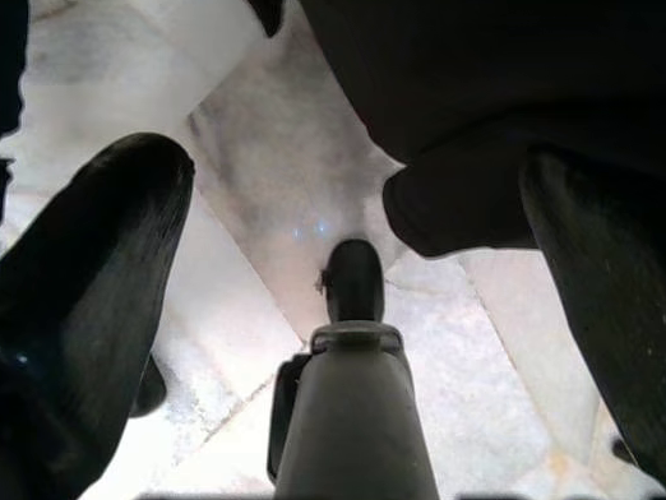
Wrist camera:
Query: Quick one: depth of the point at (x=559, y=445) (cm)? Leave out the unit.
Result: 65.8
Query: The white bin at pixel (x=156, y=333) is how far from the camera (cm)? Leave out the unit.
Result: white bin not visible
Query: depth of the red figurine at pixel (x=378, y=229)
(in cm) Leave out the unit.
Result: no red figurine in this image
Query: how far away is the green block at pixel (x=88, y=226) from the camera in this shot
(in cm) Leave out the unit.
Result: not in the image
